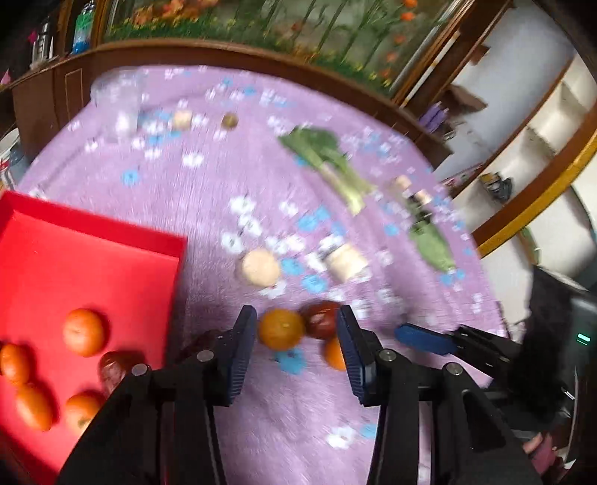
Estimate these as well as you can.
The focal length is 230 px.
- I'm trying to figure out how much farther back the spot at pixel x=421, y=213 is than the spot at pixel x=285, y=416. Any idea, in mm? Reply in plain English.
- The difference in camera distance, the spot at pixel x=421, y=213 minus the spot at pixel x=285, y=416, is 228 mm.
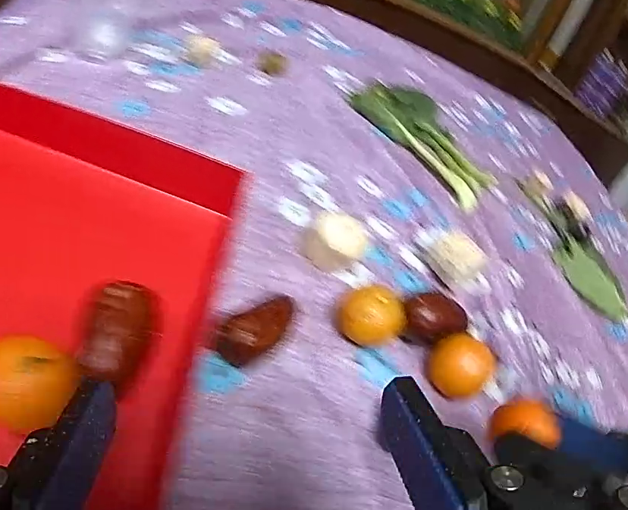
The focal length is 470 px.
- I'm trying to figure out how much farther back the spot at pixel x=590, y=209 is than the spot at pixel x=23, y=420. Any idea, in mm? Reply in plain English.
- The difference in camera distance, the spot at pixel x=590, y=209 minus the spot at pixel x=23, y=420, is 439 mm.
